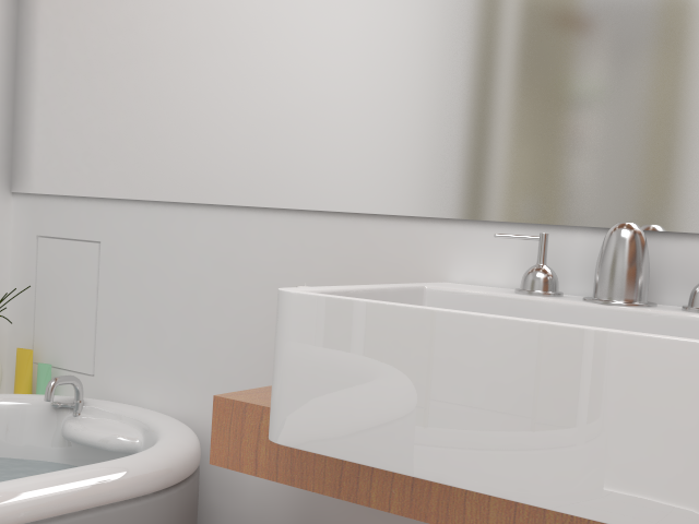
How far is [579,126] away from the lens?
5.52 ft

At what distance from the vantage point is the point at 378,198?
1895 mm

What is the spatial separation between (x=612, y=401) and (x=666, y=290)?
57 centimetres

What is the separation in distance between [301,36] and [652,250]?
0.83m

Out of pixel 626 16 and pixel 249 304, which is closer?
pixel 626 16

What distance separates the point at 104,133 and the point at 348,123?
2.29ft

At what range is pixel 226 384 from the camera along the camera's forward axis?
2114 mm

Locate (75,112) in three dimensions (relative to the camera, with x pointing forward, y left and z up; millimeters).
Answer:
(2364, 675, 368)

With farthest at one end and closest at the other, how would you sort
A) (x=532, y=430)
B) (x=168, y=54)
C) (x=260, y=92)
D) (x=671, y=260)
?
1. (x=168, y=54)
2. (x=260, y=92)
3. (x=671, y=260)
4. (x=532, y=430)

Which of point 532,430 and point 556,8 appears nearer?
point 532,430

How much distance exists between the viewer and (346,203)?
193cm

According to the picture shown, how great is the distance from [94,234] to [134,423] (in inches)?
20.1

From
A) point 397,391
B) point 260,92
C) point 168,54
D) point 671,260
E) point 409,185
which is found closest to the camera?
point 397,391

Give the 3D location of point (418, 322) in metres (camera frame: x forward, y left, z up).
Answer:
(1.23, -0.09, -0.08)

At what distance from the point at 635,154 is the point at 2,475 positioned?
142 cm

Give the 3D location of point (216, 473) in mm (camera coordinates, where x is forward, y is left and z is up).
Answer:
(2130, 296, -471)

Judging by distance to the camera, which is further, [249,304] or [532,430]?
[249,304]

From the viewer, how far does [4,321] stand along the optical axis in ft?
8.26

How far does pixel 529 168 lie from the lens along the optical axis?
173cm

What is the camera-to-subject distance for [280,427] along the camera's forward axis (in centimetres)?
135

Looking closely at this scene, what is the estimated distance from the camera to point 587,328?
44.0 inches

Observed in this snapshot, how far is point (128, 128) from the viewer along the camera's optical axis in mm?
2266

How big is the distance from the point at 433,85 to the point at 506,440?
857 millimetres
